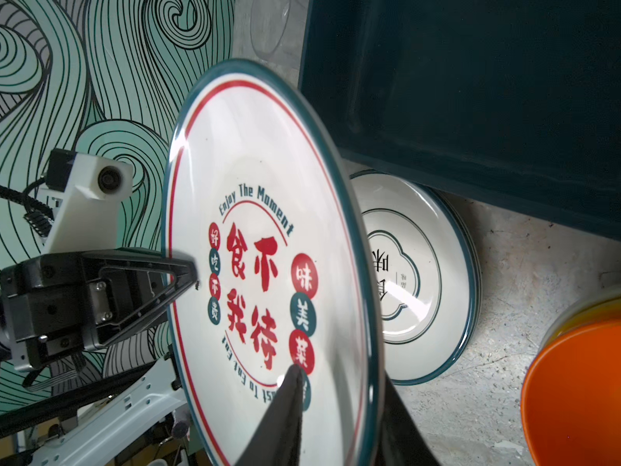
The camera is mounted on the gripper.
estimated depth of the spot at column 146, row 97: 0.549 m
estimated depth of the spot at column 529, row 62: 0.175 m
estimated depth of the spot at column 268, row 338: 0.140 m
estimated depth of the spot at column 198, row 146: 0.162 m
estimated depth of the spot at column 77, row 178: 0.215 m
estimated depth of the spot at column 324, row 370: 0.102 m
